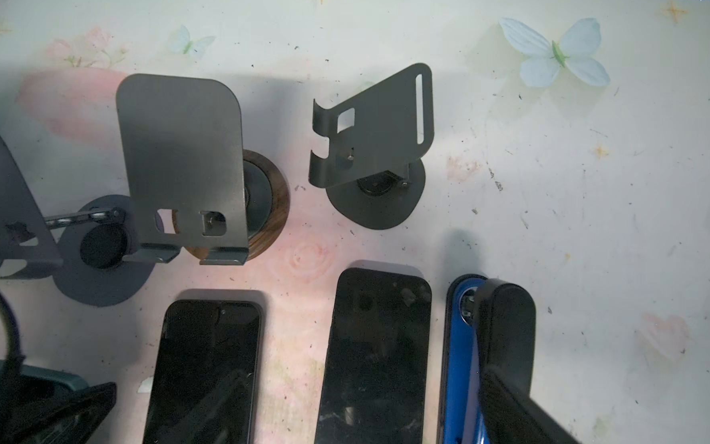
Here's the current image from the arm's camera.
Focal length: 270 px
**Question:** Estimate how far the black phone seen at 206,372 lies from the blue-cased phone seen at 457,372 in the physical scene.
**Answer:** 17.7 cm

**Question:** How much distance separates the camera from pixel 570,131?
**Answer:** 25.1 cm

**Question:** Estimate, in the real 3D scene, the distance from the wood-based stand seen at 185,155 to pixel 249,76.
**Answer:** 14.3 cm

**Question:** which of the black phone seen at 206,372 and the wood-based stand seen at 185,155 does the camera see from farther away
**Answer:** The black phone

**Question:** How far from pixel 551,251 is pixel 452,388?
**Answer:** 13.3 cm

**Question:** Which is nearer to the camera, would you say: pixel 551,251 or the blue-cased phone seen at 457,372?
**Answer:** The blue-cased phone seen at 457,372

